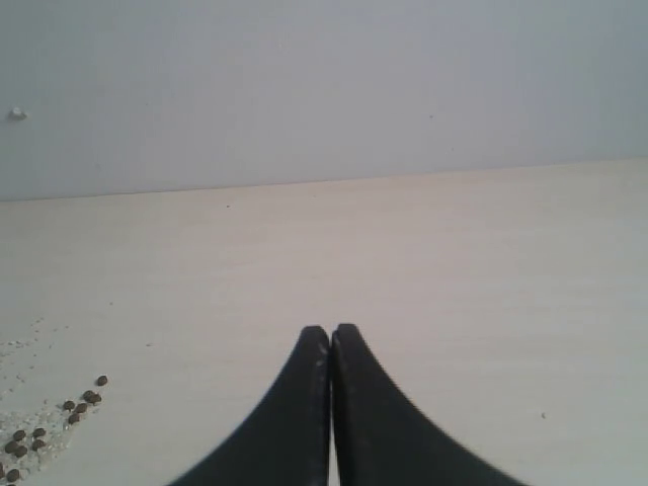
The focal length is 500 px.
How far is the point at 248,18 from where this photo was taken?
585 millimetres

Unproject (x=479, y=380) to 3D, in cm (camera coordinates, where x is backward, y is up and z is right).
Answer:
(-36.5, -11.4, 11.4)

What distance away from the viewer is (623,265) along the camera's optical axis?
0.469m

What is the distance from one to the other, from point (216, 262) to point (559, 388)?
339 mm

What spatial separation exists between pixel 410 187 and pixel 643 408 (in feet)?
1.212

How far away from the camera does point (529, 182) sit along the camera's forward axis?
63.1cm

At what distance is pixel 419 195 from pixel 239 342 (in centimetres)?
31.2

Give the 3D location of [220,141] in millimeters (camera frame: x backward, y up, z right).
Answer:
(-665, 109, -136)

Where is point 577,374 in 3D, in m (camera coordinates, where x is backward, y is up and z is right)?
(-0.363, -0.109, 0.184)

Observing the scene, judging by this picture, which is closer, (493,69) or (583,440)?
(583,440)

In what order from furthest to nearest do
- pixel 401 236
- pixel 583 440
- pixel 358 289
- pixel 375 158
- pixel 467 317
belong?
pixel 375 158, pixel 401 236, pixel 358 289, pixel 467 317, pixel 583 440

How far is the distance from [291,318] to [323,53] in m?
0.332

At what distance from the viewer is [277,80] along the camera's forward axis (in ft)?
2.036

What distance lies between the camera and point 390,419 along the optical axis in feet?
0.254

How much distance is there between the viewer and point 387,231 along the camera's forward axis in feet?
1.825

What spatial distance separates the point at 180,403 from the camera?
14.51 inches

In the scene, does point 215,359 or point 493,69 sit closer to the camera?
point 215,359

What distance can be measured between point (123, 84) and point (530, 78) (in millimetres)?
502

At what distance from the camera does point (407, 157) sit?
66.8cm

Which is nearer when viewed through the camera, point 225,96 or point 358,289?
point 358,289

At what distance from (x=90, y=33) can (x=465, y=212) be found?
1.609ft

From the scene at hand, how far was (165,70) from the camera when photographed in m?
0.619

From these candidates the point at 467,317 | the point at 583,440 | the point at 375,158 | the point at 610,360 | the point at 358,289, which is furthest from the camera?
the point at 375,158
